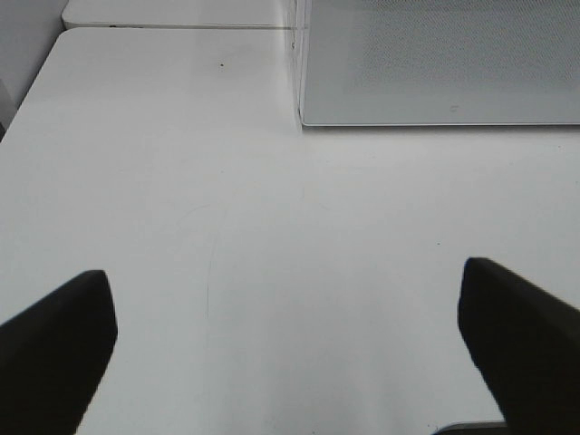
[request] How far must the end effector travel sideways and vertically to aim directly at the microwave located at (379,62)? Answer in a sentence.
[reply] Slide 10.1 cm right and 3.8 cm up.
[request] how far do I still have to push forward to be even with the microwave
Tell me briefly.
[reply] Estimated 38.5 cm.
